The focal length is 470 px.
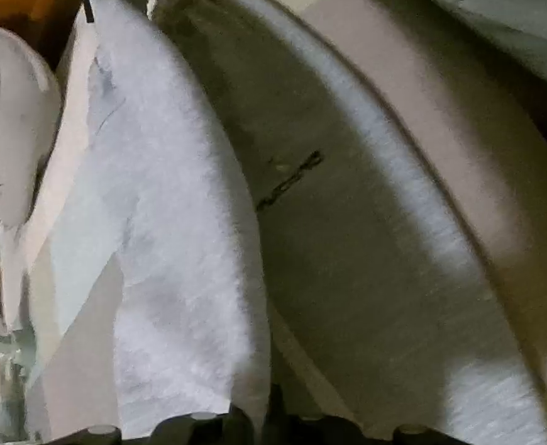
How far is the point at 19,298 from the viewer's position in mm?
777

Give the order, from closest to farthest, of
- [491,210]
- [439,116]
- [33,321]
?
[491,210] < [439,116] < [33,321]

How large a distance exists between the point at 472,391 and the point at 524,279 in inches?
1.84

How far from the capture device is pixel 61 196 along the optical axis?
1.958 feet

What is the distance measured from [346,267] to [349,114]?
7.4 centimetres

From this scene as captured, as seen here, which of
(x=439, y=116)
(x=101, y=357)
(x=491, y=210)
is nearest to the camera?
(x=491, y=210)

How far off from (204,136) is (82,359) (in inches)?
14.84

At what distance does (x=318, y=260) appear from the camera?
0.228 meters

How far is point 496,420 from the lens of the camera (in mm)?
150

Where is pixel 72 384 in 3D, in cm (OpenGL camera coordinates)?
(-24.3, -19.0, -50.6)

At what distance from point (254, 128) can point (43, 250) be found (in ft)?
1.681

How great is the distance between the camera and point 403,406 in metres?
0.181

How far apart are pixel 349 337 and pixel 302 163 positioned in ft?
0.304

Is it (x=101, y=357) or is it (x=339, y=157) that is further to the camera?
(x=101, y=357)

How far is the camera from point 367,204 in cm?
21.0

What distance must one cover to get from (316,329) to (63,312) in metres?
0.441

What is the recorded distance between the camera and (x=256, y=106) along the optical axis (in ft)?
0.915

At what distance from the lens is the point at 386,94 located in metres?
0.212

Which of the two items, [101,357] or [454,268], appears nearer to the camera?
[454,268]

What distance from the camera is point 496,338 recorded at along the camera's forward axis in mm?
156

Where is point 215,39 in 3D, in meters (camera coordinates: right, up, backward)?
(-0.040, 0.133, -0.320)

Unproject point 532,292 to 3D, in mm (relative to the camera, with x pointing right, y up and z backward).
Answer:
(96, -23, -153)
